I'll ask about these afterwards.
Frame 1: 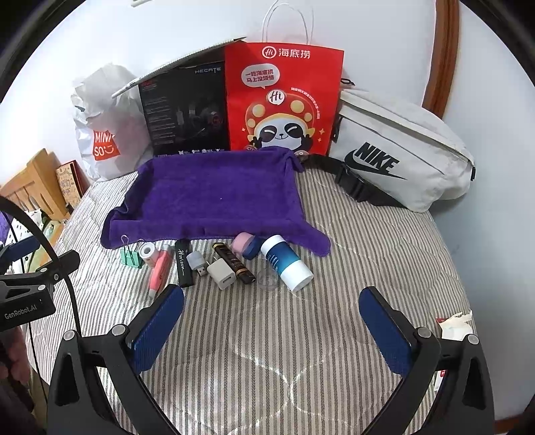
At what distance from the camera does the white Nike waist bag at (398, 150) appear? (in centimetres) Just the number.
32.4
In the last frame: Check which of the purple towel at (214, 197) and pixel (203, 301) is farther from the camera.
purple towel at (214, 197)
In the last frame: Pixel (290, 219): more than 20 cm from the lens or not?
yes
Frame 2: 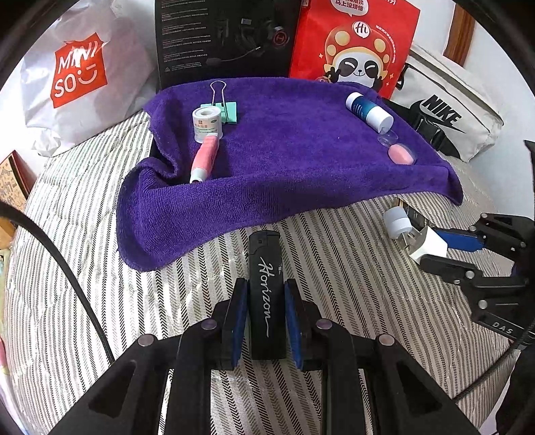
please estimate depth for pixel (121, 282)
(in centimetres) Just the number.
11.4
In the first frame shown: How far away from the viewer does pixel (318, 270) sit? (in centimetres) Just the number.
28.5
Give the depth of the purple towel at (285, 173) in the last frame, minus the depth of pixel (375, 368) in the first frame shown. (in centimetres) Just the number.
-5.7
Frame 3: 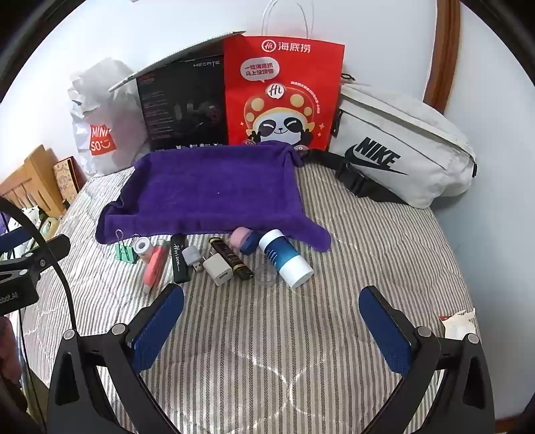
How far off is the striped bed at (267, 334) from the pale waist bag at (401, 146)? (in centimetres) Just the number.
38.6
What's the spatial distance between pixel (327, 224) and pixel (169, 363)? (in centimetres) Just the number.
30.5
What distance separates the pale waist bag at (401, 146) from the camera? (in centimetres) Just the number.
31.3
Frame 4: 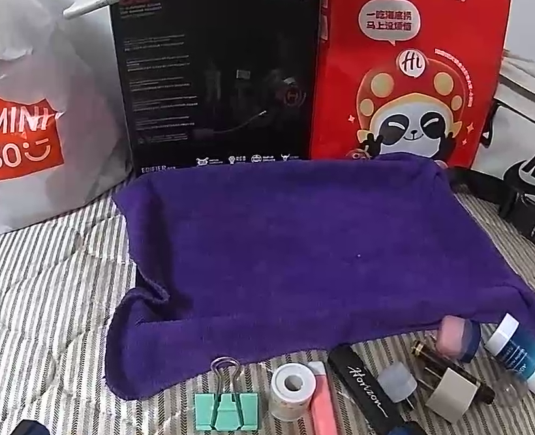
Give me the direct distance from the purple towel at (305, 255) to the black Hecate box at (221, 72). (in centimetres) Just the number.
21.0
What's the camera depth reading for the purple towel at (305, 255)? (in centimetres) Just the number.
36.6
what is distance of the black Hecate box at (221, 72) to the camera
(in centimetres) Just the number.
40.5
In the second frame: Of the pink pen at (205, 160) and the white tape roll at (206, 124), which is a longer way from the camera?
white tape roll
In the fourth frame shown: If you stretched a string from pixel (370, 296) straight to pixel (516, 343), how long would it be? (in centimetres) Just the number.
13.3
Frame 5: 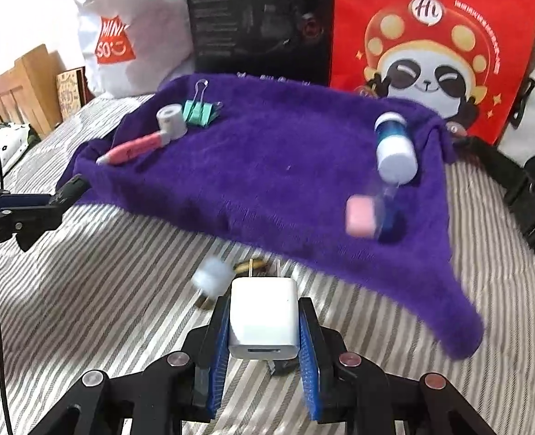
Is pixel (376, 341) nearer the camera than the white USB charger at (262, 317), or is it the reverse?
white USB charger at (262, 317)
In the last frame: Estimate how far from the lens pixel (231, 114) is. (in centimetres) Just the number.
32.6
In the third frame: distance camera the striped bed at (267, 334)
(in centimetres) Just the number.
21.4
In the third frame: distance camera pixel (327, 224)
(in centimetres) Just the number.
32.6
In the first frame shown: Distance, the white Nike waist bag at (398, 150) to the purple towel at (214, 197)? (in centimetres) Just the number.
36.8
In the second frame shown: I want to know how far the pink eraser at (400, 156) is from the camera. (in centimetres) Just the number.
20.8
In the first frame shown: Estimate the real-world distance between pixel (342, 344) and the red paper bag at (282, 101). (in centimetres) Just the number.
43.1
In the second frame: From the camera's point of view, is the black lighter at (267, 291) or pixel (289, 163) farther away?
pixel (289, 163)
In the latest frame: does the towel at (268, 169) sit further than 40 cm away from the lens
no
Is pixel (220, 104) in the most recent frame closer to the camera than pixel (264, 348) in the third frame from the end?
no
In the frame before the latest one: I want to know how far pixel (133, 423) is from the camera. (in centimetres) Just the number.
23.2
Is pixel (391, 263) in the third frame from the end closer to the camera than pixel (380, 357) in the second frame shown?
no
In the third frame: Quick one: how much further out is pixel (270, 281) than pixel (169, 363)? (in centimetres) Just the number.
8.3
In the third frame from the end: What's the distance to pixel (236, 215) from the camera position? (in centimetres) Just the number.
28.3
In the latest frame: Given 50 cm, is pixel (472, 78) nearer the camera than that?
yes
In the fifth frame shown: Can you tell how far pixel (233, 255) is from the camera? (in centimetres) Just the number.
20.1
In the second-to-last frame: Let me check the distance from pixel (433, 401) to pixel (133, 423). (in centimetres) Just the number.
21.1
